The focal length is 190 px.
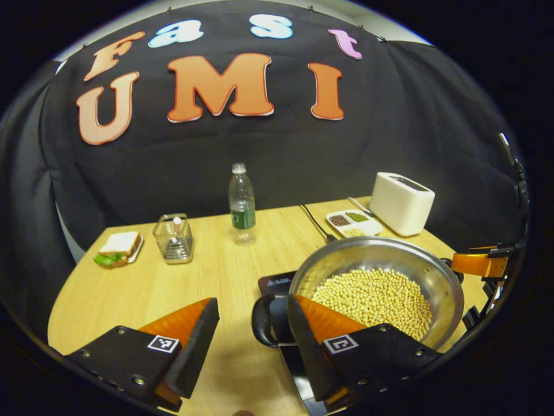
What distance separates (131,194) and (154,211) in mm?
129

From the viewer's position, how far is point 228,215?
2.040ft

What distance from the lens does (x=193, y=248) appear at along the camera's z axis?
43.8cm

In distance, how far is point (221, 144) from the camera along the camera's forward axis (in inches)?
22.85

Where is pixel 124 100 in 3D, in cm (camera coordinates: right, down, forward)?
(-50.9, -44.3, 36.9)

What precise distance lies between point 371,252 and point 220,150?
22.30 inches

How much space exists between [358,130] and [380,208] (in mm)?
395

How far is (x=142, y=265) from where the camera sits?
0.357 meters

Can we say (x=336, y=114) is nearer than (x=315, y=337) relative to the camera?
No

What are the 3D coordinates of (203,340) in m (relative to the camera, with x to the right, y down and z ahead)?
(-0.046, 0.105, 0.089)

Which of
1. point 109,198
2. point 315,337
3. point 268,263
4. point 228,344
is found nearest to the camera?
point 315,337

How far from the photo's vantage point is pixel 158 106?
44.0 cm

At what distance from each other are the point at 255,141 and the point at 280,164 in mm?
133

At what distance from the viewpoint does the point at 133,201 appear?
0.572 m

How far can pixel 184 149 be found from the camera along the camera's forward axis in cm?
54.9

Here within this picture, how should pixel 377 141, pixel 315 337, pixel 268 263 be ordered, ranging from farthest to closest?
1. pixel 377 141
2. pixel 268 263
3. pixel 315 337

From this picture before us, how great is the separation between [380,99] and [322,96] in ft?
1.095

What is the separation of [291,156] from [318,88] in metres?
0.341

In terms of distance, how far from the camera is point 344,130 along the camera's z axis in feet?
2.201

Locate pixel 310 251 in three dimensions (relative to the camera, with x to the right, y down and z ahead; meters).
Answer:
(0.088, 0.122, 0.451)

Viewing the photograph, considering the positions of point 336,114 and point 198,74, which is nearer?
point 198,74

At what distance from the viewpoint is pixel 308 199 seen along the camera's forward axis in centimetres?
78.5

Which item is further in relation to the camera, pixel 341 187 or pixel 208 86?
pixel 341 187
